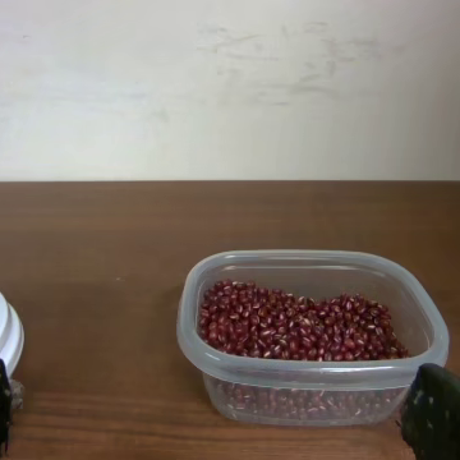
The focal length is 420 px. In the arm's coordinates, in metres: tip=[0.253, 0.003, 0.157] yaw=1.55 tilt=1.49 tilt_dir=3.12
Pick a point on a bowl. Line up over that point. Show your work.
Bowl: pixel (272, 391)
Where the gripper would land: below the image
Error right in the image ≈ 0.031 m
Error up in the image ≈ 0.100 m
Image right, in the arm's axes = (cos(yaw), sin(yaw)) = (cos(1.55), sin(1.55)) = (0.021, 1.000)
Image up, in the arm's axes = (-sin(yaw), cos(yaw)) = (-1.000, 0.021)
Move = error right * image right + error up * image up = 0.031 * (0.021, 1.000) + 0.100 * (-1.000, 0.021) = (-0.099, 0.033) m
Goal = tip + move = (0.253, 0.003) + (-0.099, 0.033) = (0.154, 0.036) m
Distance to move = sqrt((-0.099)^2 + 0.033^2) = 0.104 m
Lined up already (within 0.02 m)? 0.104 >= 0.02, so no
